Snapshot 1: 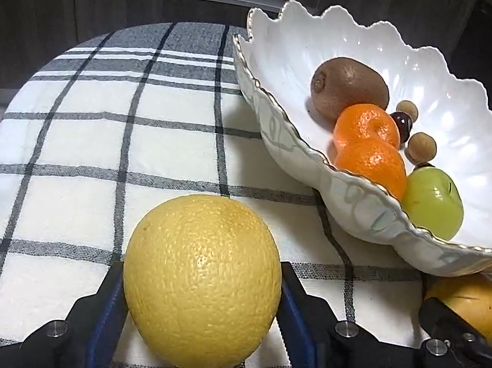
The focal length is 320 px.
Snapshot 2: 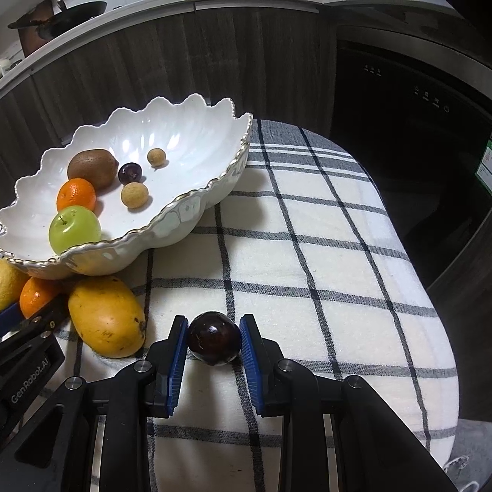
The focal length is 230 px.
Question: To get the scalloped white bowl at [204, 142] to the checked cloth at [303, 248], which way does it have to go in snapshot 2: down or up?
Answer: down

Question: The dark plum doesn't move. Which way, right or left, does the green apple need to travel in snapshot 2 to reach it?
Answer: right

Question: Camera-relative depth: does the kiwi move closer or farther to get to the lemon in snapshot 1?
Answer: closer

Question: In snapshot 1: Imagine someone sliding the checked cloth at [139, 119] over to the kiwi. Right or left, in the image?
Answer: right

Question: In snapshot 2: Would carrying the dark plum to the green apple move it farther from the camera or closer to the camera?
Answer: farther

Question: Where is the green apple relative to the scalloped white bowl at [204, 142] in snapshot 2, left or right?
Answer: left

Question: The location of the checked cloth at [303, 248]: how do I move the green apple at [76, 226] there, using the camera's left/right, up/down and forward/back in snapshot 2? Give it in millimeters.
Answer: right by 180 mm, down by 17 mm, forward by 15 mm

